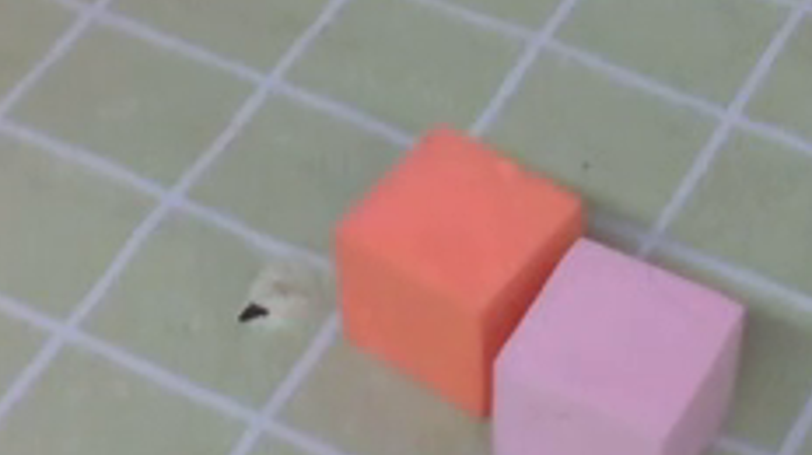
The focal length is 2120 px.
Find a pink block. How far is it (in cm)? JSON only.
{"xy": [614, 379], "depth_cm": 39.0}
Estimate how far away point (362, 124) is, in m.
0.47
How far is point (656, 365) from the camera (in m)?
0.39
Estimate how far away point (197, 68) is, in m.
0.48
